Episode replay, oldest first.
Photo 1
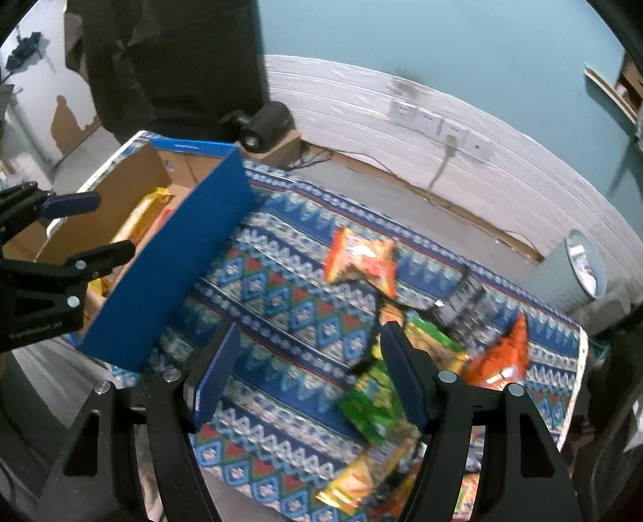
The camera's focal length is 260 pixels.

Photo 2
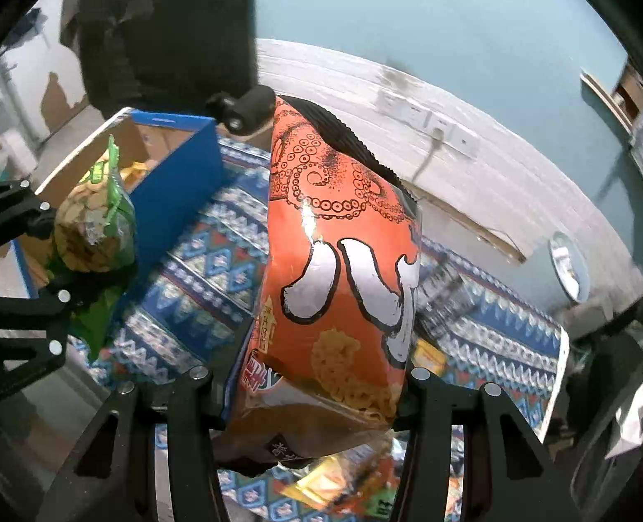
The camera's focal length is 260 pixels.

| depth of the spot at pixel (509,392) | 9.9 inches |
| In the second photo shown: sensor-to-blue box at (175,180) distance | 9.9 inches |
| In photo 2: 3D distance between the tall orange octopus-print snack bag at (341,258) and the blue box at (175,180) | 10.4 inches |
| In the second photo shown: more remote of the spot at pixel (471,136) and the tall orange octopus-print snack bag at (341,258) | The spot at pixel (471,136) |
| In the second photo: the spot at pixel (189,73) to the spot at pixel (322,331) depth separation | 19.2 inches |
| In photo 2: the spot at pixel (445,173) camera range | 29.8 inches |
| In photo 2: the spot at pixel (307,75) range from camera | 28.3 inches |
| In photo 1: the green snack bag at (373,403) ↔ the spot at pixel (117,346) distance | 10.5 inches |
